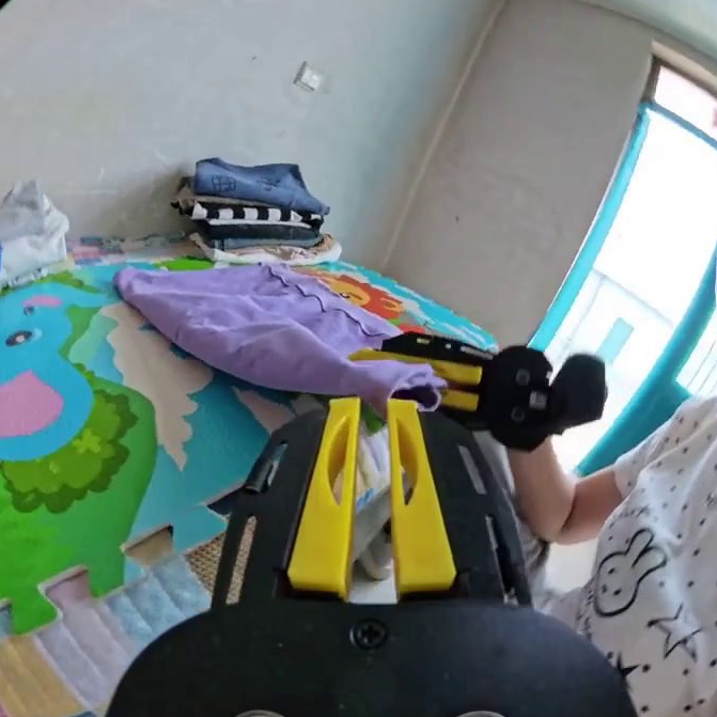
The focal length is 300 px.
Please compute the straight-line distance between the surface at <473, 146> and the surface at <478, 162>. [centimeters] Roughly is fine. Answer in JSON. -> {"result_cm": 13}
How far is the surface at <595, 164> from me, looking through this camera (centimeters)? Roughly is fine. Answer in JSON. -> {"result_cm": 130}
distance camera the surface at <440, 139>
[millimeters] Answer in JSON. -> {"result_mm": 1830}
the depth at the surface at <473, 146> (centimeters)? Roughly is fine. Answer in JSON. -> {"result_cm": 172}
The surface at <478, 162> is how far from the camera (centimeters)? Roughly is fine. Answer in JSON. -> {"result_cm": 174}
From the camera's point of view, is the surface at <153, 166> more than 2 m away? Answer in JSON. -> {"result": false}
